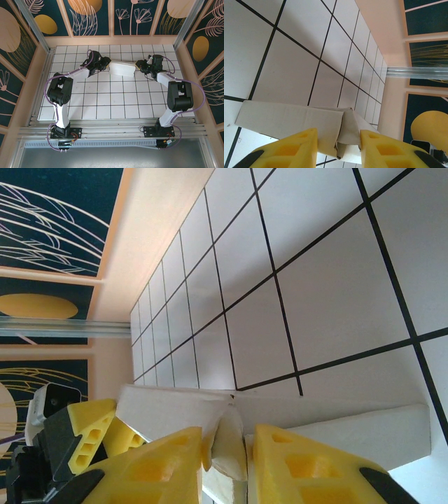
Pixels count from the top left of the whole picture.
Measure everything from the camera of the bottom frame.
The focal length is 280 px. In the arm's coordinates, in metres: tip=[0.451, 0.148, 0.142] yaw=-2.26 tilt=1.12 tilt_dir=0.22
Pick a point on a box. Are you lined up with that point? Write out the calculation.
Box: at (336, 416)
Going straight down, the gripper lands at: (302, 429)
Error right in the picture ≈ 0.001 m
Error up in the picture ≈ 0.003 m
Picture right, in the arm's axes = (cos(yaw), sin(yaw)) = (cos(-2.26), sin(-2.26)) = (-0.636, -0.772)
Picture up, in the arm's axes = (-sin(yaw), cos(yaw)) = (0.772, -0.636)
Move = error right * picture right + error up * picture up = 0.001 * (-0.636, -0.772) + 0.003 * (0.772, -0.636) = (0.002, -0.003) m
New position = tip + move = (0.451, 0.148) + (0.002, -0.003) = (0.453, 0.145) m
Distance to move = sqrt(0.002^2 + (-0.003)^2) = 0.004 m
Lined up (within 0.02 m)? 0.004 < 0.02, so yes
